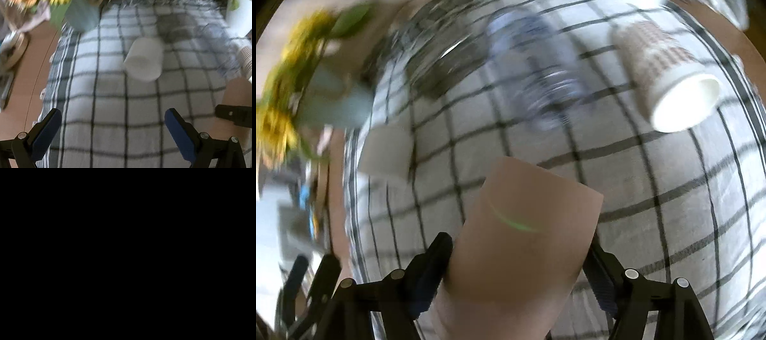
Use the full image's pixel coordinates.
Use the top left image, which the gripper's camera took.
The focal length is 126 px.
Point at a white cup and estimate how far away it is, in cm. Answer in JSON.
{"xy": [145, 59], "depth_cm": 19.6}
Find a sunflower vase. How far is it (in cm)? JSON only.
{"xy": [82, 4], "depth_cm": 26.8}
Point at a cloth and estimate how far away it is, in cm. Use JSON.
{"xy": [114, 118], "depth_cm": 21.2}
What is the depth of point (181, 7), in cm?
35.9
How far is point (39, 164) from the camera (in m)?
0.175
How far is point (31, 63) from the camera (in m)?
0.341
